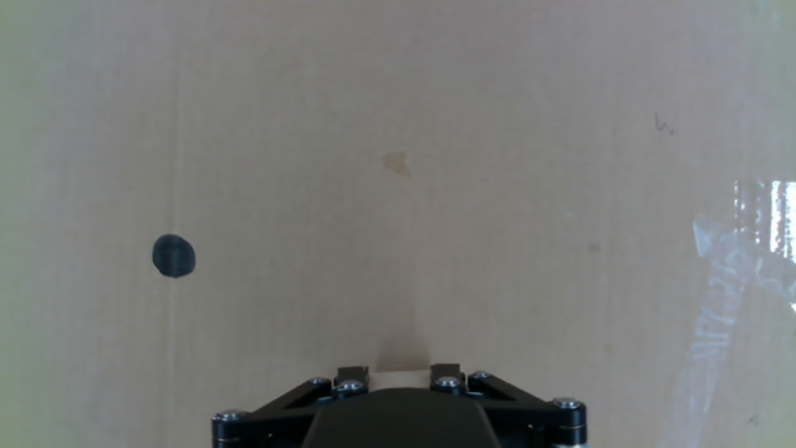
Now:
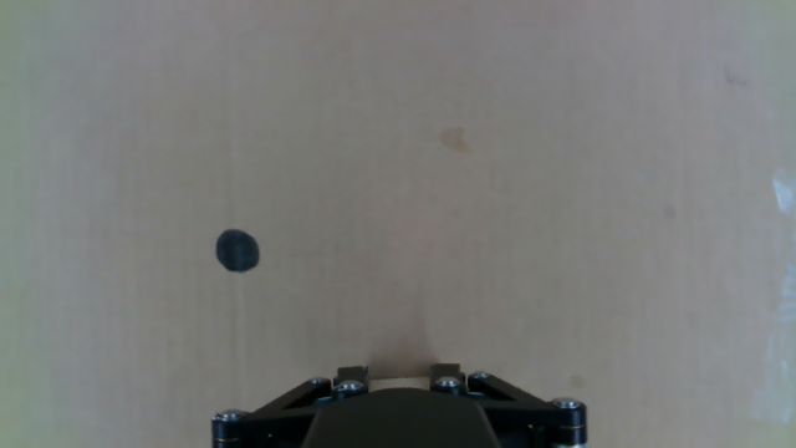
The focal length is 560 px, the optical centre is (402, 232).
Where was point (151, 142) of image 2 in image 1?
[95, 142]
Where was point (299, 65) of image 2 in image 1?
[249, 79]
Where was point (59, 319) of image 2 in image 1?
out of view
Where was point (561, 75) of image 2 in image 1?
[501, 110]
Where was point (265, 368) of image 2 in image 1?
[192, 375]
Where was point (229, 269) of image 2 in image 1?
[164, 274]
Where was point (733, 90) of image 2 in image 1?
[660, 138]
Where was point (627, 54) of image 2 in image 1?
[564, 96]
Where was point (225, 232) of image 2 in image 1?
[162, 236]
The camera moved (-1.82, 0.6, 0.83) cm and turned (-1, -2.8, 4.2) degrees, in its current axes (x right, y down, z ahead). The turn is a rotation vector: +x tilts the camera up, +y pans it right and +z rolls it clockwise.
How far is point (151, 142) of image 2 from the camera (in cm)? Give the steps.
Same point in image 1: (95, 142)
Lens distortion: small
Without the rotation = (95, 142) rotated by (1, 2.8, -4.2) degrees = (123, 156)
Disparity in x = 123 - 151 = -28 px
Pixels from centre = 123 - 402 = -279 px
Depth = (focal length * move right - pixels from centre * move ahead) / disparity = (560 * (-1.82) - (-279) * 0.83) / (-28) = (-1019.2 - (-231.57)) / (-28) = -787.63 / (-28) = 28.1 cm
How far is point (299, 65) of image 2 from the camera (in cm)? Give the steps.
Same point in image 1: (249, 79)
Lens distortion: small
Without the rotation = (249, 79) rotated by (1, 2.8, -4.2) degrees = (266, 81)
Disparity in x = 266 - 299 = -33 px
Pixels from centre = 266 - 402 = -136 px
Depth = (focal length * move right - pixels from centre * move ahead) / disparity = (560 * (-1.82) - (-136) * 0.83) / (-33) = (-1019.2 - (-112.88)) / (-33) = -906.32 / (-33) = 27.5 cm
